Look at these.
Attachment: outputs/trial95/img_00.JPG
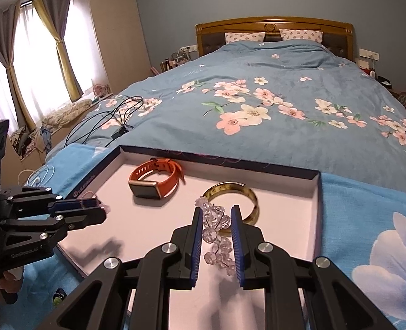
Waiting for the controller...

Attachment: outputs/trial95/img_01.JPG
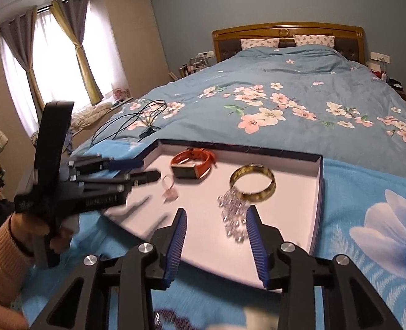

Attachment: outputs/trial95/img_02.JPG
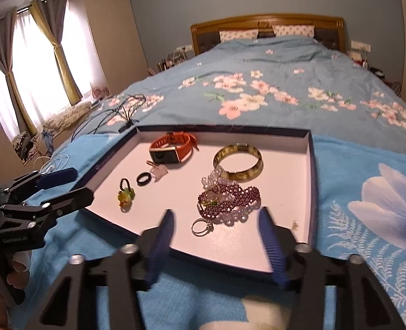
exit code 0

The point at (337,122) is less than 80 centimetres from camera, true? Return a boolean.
True
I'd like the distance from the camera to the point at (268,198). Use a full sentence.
The point at (268,198) appears at a camera distance of 18.7 centimetres.
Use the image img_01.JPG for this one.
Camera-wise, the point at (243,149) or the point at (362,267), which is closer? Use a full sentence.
In the depth comparison of the point at (243,149) and the point at (362,267), the closer one is the point at (362,267).
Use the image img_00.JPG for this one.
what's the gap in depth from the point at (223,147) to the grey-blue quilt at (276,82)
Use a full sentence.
The front-to-back separation from the point at (223,147) back to the grey-blue quilt at (276,82) is 31.4 centimetres.
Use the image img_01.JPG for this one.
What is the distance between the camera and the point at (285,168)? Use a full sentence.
The estimated depth of the point at (285,168) from the camera is 25.3 centimetres.
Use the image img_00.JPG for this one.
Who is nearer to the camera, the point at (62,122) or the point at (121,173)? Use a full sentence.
Comparing the point at (62,122) with the point at (121,173), the nearer to the camera is the point at (121,173).
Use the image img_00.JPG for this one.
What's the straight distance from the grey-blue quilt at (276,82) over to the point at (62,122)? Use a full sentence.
The Euclidean distance from the grey-blue quilt at (276,82) to the point at (62,122) measures 210.4 centimetres.
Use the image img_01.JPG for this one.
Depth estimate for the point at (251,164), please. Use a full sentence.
In camera coordinates, the point at (251,164) has a depth of 27.2 centimetres.
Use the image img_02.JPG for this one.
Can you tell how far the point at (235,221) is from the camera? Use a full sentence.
The scene depth at the point at (235,221) is 17.6 centimetres.
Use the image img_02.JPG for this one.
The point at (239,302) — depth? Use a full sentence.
The range from the camera to the point at (239,302) is 11.5 centimetres.
